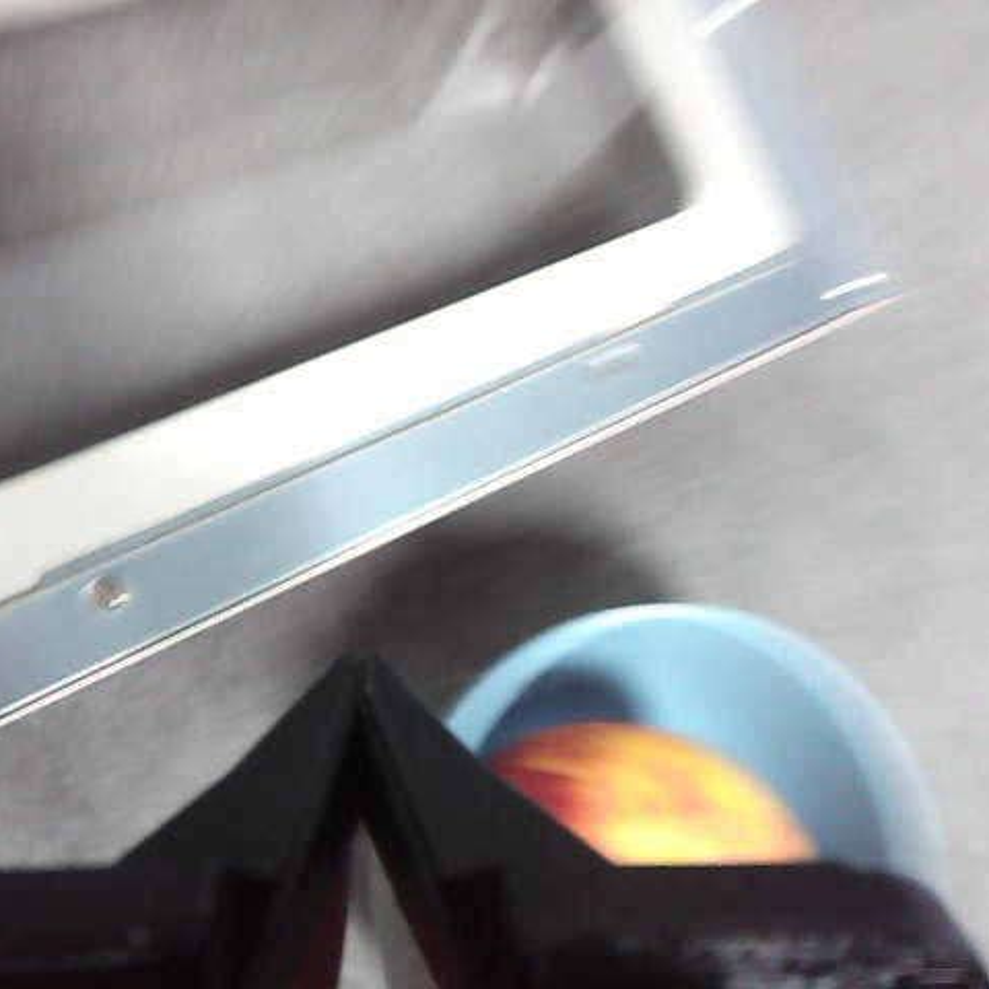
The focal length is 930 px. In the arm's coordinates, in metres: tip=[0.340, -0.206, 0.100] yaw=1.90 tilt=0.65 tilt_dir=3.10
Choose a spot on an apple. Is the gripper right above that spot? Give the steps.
Apple: at (645, 794)
Where the gripper would land: (250, 702)
Error right in the image ≈ 0.068 m
Error up in the image ≈ -0.018 m
Image right, in the arm's axes = (cos(yaw), sin(yaw)) = (cos(1.90), sin(1.90)) = (-0.323, 0.946)
Image up, in the arm's axes = (-sin(yaw), cos(yaw)) = (-0.946, -0.323)
Move = error right * image right + error up * image up = 0.068 * (-0.323, 0.946) + (-0.018) * (-0.946, -0.323) = (-0.005, 0.070) m
Target = tip + move = (0.340, -0.206) + (-0.005, 0.070) = (0.335, -0.136) m
Distance to move = sqrt((-0.005)^2 + 0.070^2) = 0.070 m
Lined up (within 0.02 m)? 0.070 >= 0.02, so no
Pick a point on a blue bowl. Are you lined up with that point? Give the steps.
Blue bowl: at (724, 678)
Where the gripper would land: (250, 702)
Error right in the image ≈ 0.101 m
Error up in the image ≈ 0.005 m
Image right, in the arm's axes = (cos(yaw), sin(yaw)) = (cos(1.90), sin(1.90)) = (-0.323, 0.946)
Image up, in the arm's axes = (-sin(yaw), cos(yaw)) = (-0.946, -0.323)
Move = error right * image right + error up * image up = 0.101 * (-0.323, 0.946) + 0.005 * (-0.946, -0.323) = (-0.037, 0.094) m
Target = tip + move = (0.340, -0.206) + (-0.037, 0.094) = (0.303, -0.112) m
Distance to move = sqrt((-0.037)^2 + 0.094^2) = 0.101 m
Lined up (within 0.02 m)? 0.101 >= 0.02, so no
